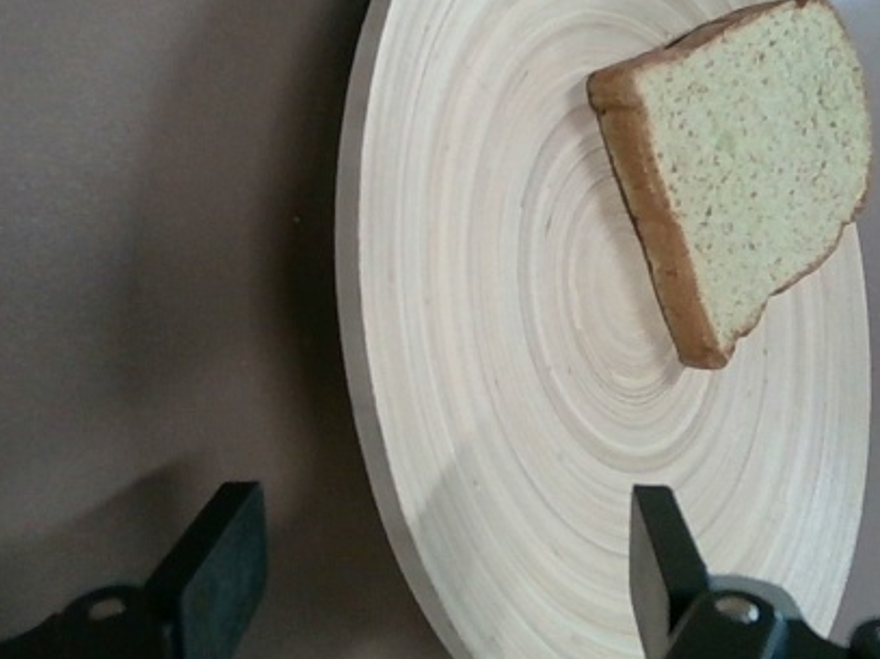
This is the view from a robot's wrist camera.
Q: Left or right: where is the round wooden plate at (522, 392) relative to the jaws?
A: right
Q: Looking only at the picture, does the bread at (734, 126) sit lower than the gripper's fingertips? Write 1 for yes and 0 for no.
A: 0
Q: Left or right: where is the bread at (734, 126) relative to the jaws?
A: right
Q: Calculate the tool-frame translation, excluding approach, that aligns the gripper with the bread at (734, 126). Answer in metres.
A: right 0.099, up 0.089
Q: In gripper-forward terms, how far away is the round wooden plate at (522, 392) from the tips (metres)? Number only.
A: 0.082
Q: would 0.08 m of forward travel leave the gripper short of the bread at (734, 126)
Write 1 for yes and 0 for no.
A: 1
